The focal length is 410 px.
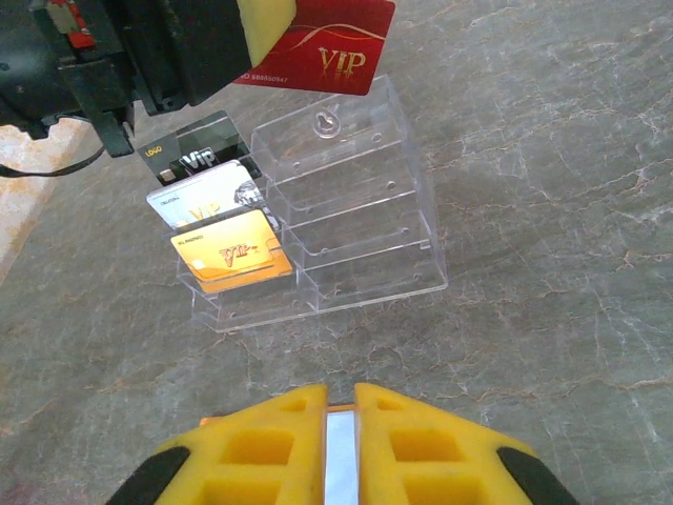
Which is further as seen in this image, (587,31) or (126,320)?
(126,320)

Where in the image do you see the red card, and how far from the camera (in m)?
(321, 53), 0.216 m

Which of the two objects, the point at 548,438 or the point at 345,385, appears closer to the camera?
the point at 548,438

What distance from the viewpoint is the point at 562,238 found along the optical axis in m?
0.254

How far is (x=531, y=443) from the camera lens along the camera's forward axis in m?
0.214

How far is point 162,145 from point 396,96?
8.30 inches

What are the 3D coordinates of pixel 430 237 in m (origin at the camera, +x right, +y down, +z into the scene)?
(0.064, -0.008, 0.292)

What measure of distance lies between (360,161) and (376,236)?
0.082 metres

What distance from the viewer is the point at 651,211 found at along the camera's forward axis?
0.238m

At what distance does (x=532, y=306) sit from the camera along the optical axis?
24.4 centimetres

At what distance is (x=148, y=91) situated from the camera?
18.4 cm

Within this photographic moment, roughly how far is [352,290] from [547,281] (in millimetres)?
131

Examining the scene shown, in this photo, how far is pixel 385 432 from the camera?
69mm

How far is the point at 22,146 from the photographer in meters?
0.679

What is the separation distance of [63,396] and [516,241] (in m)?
0.438

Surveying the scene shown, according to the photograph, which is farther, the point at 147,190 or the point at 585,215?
the point at 147,190

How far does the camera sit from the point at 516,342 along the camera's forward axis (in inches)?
9.43

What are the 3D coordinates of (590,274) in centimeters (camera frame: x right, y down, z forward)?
(14.6, 1.5, 23.8)
